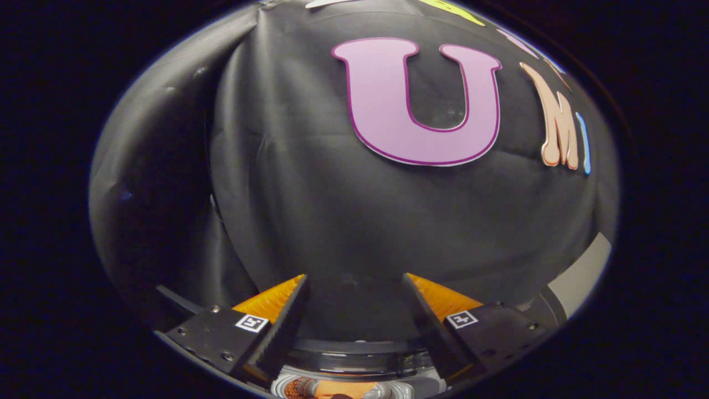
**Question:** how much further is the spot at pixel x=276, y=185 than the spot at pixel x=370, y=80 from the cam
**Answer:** Taking the spot at pixel x=370, y=80 as the reference, the spot at pixel x=276, y=185 is farther away by 8.1 centimetres.

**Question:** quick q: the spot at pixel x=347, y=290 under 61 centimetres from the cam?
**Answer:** Yep.

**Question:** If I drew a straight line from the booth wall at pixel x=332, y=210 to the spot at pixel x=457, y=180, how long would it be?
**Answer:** Measured point to point, the booth wall at pixel x=332, y=210 and the spot at pixel x=457, y=180 are 22.4 centimetres apart.

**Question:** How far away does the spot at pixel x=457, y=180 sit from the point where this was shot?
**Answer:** The distance from the camera to the spot at pixel x=457, y=180 is 27.3 centimetres.

